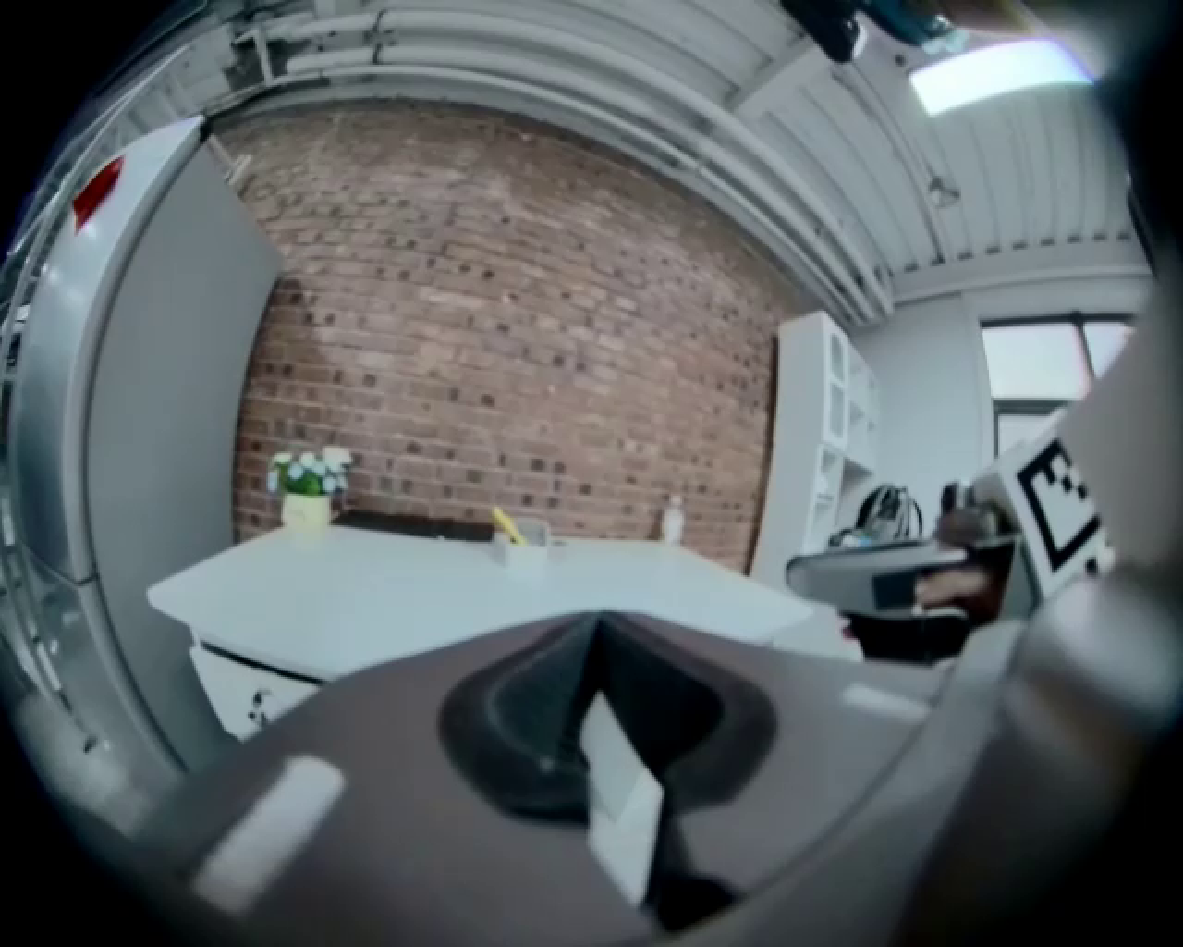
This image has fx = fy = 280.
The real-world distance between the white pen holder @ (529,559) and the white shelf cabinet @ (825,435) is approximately 51.0 inches.
